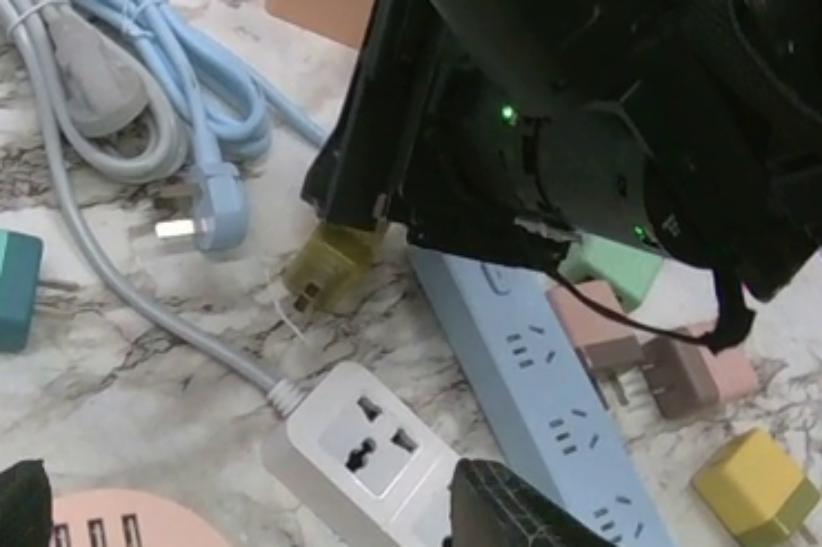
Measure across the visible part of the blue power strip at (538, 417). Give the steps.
Actual size: about 5.1 cm
Edges: (495, 439), (595, 390)
Size in pixels = sqrt((595 - 495)^2 + (439 - 390)^2) = 111 px
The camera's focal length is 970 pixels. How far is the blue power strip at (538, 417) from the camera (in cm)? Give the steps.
Distance from the camera = focal length * actual size / size in pixels = 970 * 5.1 / 111 = 44.6 cm
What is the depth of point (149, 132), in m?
0.41
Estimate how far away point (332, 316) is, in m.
0.43
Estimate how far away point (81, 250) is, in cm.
40.4
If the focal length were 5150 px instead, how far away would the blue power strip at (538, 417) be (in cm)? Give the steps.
Distance from the camera = focal length * actual size / size in pixels = 5150 * 5.1 / 111 = 236.6 cm
